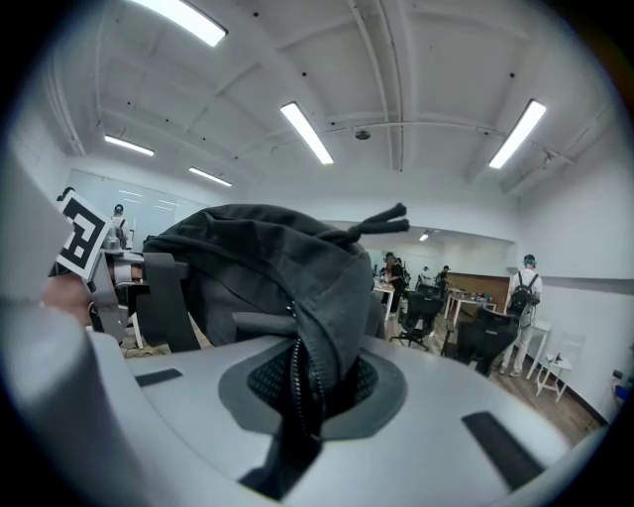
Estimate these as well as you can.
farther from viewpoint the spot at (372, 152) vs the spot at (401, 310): The spot at (372, 152).
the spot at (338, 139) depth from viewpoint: 2.67 m.
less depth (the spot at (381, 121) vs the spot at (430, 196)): The spot at (381, 121).
